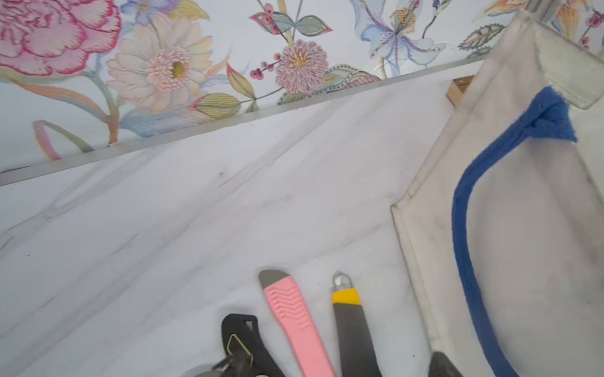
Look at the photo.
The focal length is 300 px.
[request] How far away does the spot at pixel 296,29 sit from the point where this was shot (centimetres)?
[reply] around 44.2 centimetres
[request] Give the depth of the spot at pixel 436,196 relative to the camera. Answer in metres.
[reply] around 0.273 metres
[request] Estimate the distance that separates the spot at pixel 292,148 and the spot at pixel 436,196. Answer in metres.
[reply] around 0.228 metres
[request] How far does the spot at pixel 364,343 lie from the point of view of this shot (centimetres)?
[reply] around 29.2 centimetres
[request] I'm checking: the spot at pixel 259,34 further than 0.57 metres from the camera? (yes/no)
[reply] no
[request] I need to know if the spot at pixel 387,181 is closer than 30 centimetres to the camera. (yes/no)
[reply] no
